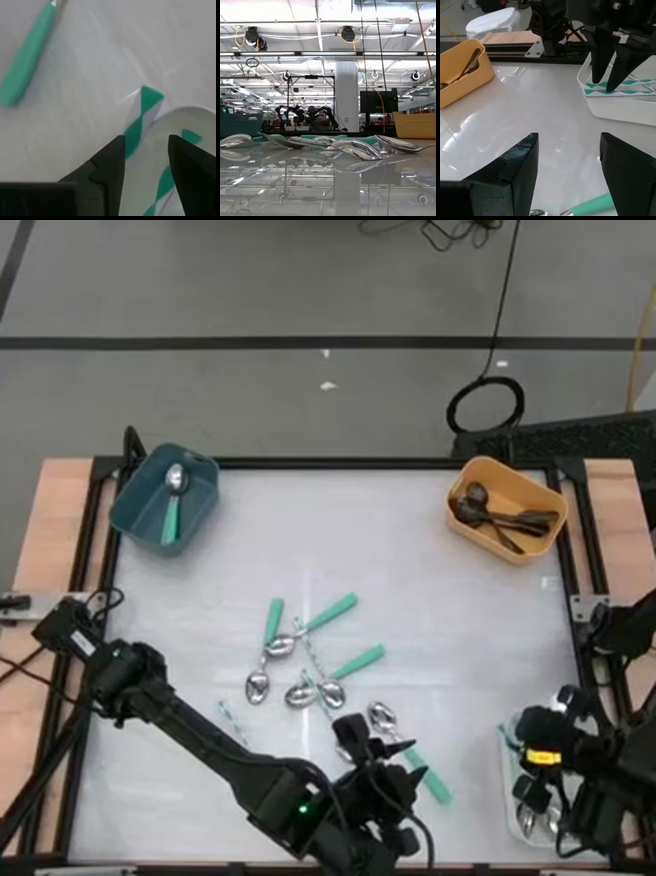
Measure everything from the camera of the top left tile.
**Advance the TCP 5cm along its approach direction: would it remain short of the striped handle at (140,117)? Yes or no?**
Yes.

